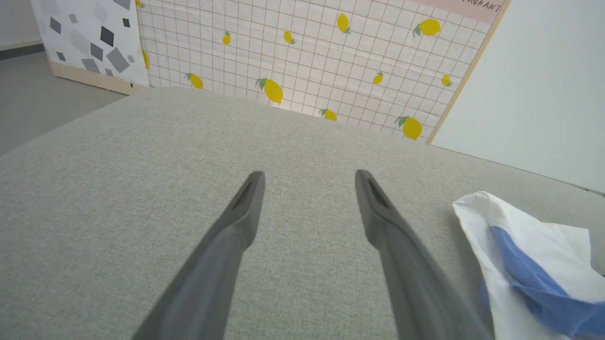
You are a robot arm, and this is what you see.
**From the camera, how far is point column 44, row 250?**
The camera is 0.172 m from point column 44, row 250.

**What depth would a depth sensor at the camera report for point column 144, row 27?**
Approximately 0.924 m.

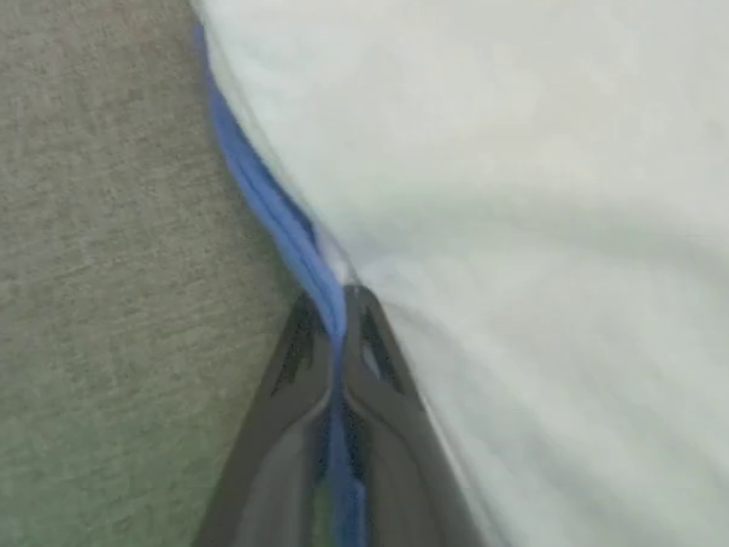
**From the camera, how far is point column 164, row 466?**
The camera is 0.093 m from point column 164, row 466.

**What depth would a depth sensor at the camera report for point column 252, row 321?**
Approximately 0.101 m.

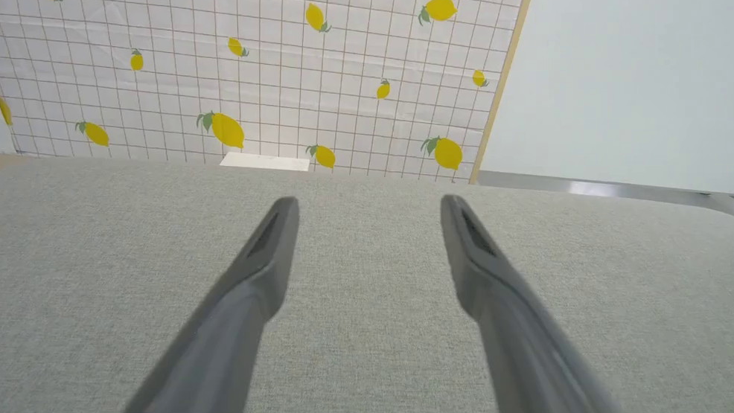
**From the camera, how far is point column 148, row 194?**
The camera is 0.385 m from point column 148, row 194.

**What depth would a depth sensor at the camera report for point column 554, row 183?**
Approximately 1.324 m.

